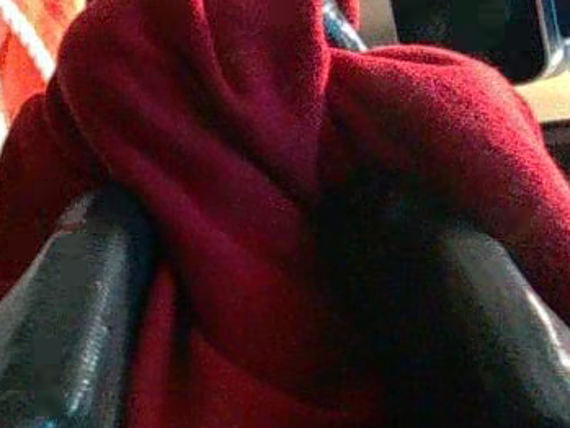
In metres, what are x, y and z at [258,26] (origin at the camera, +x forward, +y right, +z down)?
(0.088, -0.004, -0.025)

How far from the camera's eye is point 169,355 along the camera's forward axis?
78 mm

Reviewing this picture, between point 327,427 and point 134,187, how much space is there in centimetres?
3.8

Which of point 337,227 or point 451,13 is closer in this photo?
point 337,227

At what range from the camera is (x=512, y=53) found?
7.50 inches

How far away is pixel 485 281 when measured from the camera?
7.2 centimetres

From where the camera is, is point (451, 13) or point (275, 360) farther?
point (451, 13)

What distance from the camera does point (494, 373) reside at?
0.065 m

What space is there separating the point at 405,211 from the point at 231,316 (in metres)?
0.025

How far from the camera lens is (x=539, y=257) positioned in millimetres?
80

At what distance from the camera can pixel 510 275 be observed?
7.3 cm

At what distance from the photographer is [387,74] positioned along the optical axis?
0.289ft

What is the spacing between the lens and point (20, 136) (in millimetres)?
104

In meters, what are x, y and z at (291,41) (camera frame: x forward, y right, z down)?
(0.088, 0.001, -0.023)

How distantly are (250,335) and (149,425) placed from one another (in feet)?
0.058

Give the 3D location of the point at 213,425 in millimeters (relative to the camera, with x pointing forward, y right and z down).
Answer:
(74, -8, 23)

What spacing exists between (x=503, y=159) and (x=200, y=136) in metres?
0.037

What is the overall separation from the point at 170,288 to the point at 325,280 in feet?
0.066

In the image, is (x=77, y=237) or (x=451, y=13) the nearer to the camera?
(x=77, y=237)

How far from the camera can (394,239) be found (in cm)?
8.1
